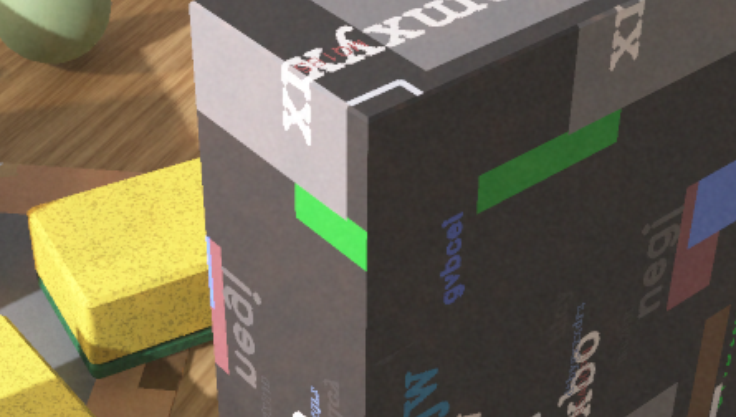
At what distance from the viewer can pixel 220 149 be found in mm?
338

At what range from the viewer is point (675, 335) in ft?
1.364

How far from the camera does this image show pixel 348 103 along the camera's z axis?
28.9cm

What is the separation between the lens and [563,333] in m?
0.373

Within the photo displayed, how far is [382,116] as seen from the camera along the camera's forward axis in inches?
11.29

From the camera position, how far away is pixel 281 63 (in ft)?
0.991

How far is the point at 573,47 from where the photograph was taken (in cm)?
31.7
